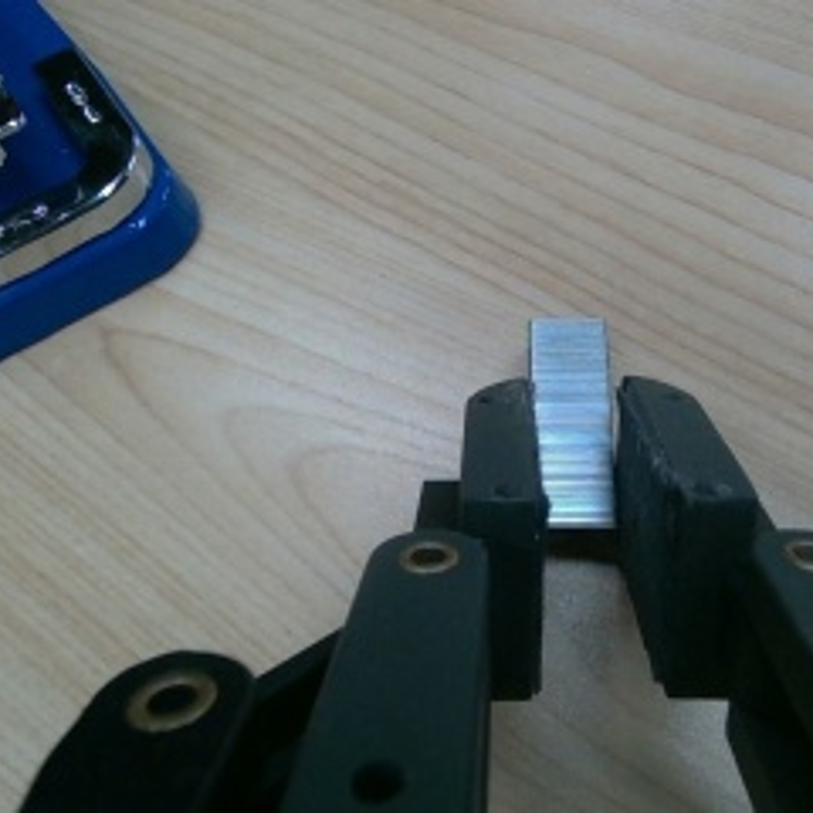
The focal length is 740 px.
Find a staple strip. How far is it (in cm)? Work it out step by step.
Position in the image: (570, 414)
Opposite edges: (572, 320), (572, 526)
Size in pixels = 526 - 320 = 206 px
Physical size: about 2.8 cm
Distance from the camera = focal length * physical size / size in pixels = 740 * 2.8 / 206 = 10.1 cm
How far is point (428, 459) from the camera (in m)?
0.117
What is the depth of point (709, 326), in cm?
12.8
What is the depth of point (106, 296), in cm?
13.4
